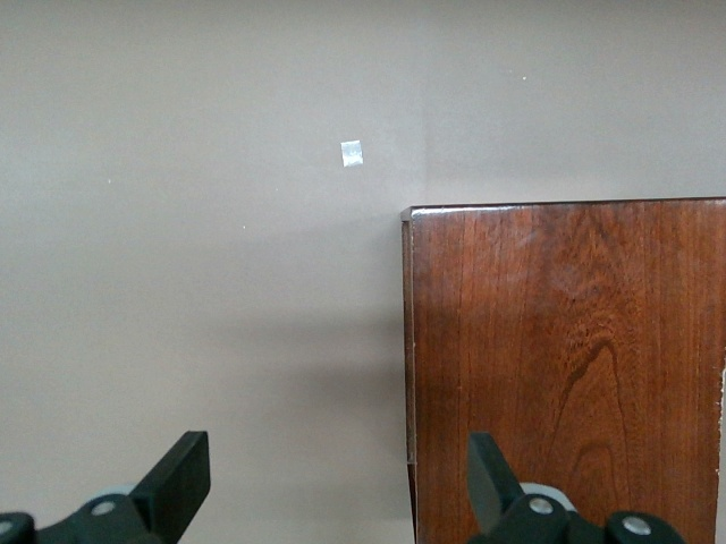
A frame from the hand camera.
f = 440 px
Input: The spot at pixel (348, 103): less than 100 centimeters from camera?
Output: yes
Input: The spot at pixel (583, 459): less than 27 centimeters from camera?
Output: no
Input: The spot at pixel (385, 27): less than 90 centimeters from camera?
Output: yes
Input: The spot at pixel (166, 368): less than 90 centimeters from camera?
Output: yes
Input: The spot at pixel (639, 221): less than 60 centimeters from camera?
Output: yes
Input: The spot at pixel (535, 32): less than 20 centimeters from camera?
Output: no
